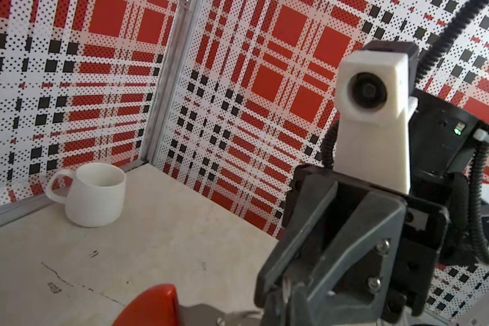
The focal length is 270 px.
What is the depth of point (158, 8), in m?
0.624
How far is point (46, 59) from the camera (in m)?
0.462
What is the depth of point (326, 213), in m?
0.165
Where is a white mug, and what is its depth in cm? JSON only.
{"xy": [94, 193], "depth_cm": 49.3}
